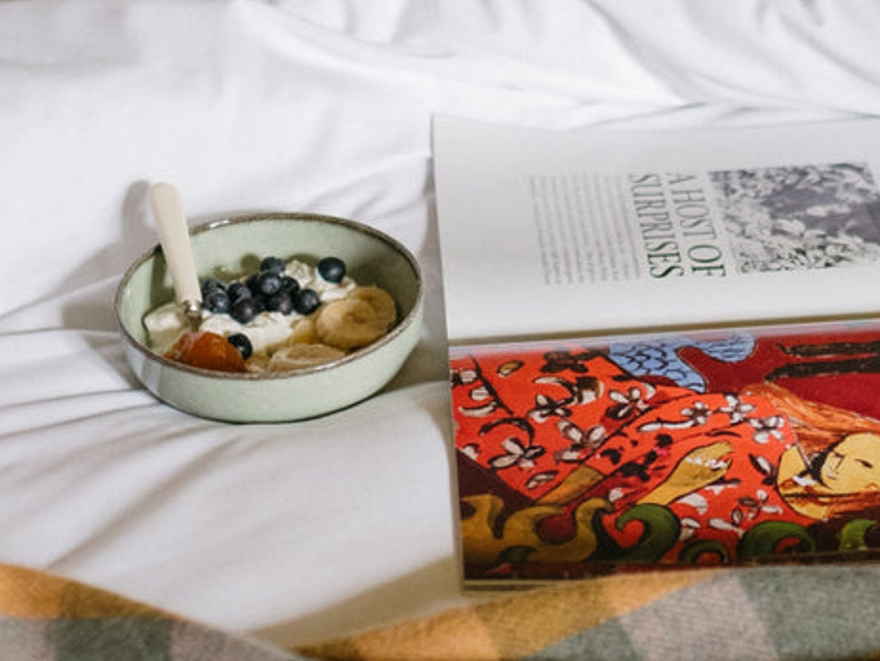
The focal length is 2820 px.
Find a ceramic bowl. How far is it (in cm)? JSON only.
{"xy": [305, 383], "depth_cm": 132.5}
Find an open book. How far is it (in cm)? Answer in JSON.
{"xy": [738, 355], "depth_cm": 137.8}
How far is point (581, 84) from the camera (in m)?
1.517
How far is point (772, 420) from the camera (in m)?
1.337
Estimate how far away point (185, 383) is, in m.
1.329
